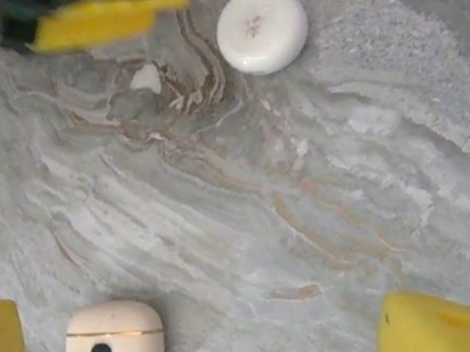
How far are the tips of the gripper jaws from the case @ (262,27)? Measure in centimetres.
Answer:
About 21.6 cm
